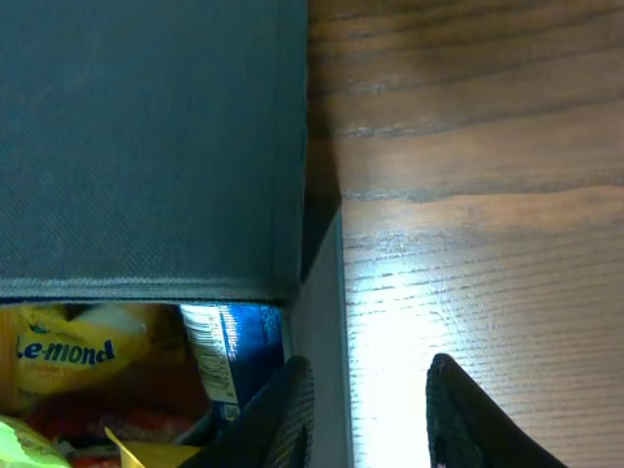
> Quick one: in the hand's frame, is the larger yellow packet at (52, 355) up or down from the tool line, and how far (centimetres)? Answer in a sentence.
It's 2.7 centimeters down in the gripper's frame.
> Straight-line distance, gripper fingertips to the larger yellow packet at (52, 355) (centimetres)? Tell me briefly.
My estimate: 11.8 centimeters.
